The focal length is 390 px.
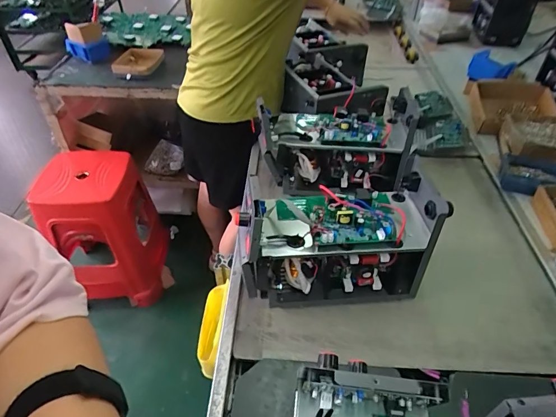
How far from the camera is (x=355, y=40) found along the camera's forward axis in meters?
1.369

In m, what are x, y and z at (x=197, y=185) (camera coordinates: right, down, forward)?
(-0.341, -0.098, 1.646)

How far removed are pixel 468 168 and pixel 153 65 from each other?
41.90 inches

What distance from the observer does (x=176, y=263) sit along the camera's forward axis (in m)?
1.767

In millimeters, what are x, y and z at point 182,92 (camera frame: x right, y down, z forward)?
(-269, -326, 1102)

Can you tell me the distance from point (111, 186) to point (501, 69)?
1403mm

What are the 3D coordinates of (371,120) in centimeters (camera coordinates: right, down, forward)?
(21.3, -20.0, 89.3)

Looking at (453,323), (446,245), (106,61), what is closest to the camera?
(453,323)

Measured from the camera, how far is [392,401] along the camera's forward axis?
1.408ft

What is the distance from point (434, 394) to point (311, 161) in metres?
0.586

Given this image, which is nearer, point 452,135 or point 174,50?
point 452,135

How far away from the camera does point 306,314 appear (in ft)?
2.340

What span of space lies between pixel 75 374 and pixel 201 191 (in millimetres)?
1317

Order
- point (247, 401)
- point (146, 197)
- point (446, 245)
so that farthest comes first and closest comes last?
point (146, 197) > point (446, 245) > point (247, 401)

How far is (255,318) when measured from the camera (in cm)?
70.9

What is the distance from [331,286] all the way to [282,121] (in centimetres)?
40.9

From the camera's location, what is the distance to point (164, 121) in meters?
1.755

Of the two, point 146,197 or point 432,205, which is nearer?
point 432,205

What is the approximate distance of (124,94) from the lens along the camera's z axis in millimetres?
1338

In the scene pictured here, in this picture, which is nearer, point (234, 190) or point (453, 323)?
point (453, 323)

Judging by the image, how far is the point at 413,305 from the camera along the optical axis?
2.378ft

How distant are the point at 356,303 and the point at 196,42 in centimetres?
76.4

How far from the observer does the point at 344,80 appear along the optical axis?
42.48 inches
